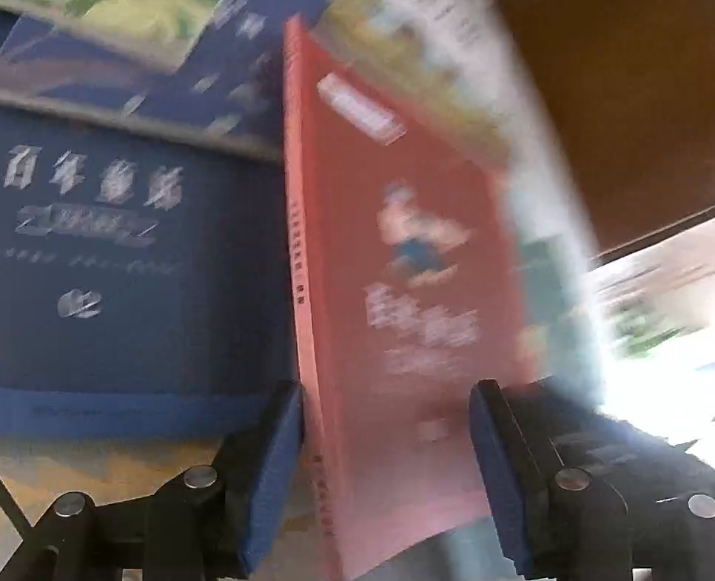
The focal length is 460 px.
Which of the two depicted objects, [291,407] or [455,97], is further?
[455,97]

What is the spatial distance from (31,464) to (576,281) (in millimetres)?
372

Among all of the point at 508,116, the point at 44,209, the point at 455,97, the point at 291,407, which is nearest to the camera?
the point at 291,407

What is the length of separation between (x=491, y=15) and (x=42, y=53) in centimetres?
45.8

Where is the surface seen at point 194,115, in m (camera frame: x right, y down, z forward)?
(-0.070, -0.073, 0.174)

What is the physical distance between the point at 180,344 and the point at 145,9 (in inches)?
5.91

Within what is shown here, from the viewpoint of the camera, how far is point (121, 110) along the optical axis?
0.154 meters

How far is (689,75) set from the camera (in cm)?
30.1

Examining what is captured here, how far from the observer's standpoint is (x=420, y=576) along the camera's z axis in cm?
19.0

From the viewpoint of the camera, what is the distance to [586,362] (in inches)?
11.41

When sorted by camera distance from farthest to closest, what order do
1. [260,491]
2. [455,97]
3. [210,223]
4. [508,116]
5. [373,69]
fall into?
[508,116] > [455,97] > [373,69] > [210,223] > [260,491]

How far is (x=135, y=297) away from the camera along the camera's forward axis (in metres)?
0.150

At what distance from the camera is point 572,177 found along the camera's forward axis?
42.4cm

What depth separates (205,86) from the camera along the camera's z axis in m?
0.180

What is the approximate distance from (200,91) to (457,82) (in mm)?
209

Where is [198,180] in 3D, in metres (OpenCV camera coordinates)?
(-0.066, -0.045, 0.177)

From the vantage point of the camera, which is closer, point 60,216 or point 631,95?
point 60,216

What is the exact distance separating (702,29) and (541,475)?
44.2 centimetres

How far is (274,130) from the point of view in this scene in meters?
0.195

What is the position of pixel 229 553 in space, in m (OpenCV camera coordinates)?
(-0.021, 0.043, 0.064)

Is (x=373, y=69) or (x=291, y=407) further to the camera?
(x=373, y=69)

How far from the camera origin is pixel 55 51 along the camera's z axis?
0.139 m
